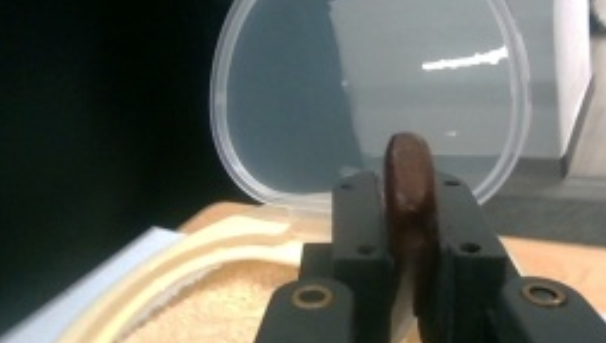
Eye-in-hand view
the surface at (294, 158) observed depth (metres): 0.260
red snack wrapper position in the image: red snack wrapper not visible
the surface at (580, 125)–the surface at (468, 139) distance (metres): 2.058
